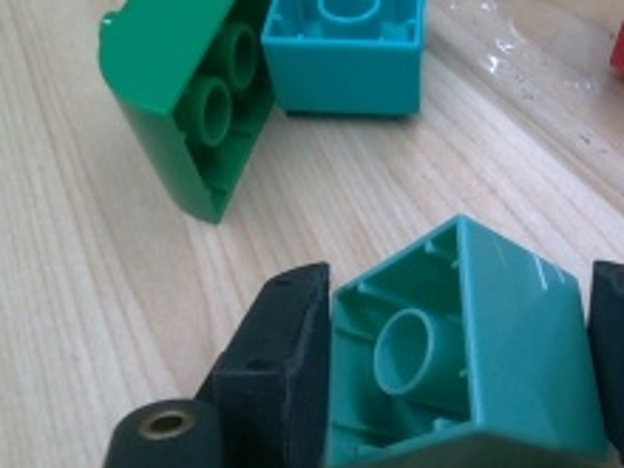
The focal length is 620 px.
How far do you reckon the surface at (341, 387) is from the surface at (563, 231)? -> Roughly 0.059 m
am i right that the surface at (540, 174) is further from camera than the surface at (341, 421)
Write 1 for yes and 0 for no. -> 1
Can you see whether the surface at (341, 387) or the surface at (97, 319) is farther from the camera? -> The surface at (97, 319)
Which sits closer to the camera, the surface at (4, 95) or the surface at (148, 268), in this frame? -> The surface at (148, 268)
At what distance from the camera does the surface at (563, 231) appear? -> Roughly 0.119 m
The surface at (341, 421) and the surface at (148, 268): distance? -> Roughly 0.058 m
